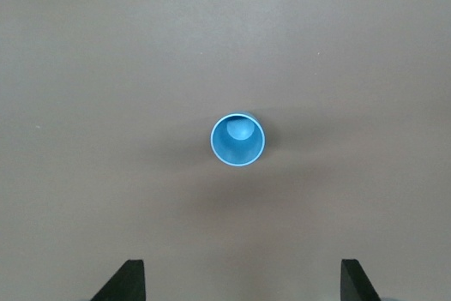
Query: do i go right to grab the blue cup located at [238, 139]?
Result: Nope.
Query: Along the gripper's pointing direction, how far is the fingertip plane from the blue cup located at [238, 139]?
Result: Roughly 0.430 meters.
